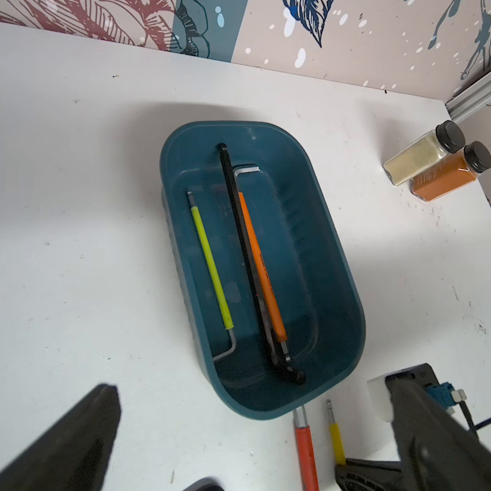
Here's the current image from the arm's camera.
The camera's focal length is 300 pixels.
1. Work out how far the yellow-green key at (210, 264) is from the camera's viewpoint. Tell me briefly.
That's 30.6 centimetres.
2. How distant is the orange key at (262, 269) from the yellow-green key at (210, 264)? Tell me briefly.
It's about 5.5 centimetres.
3. what length is the teal storage box
Tell me briefly.
24.8 centimetres end to end.
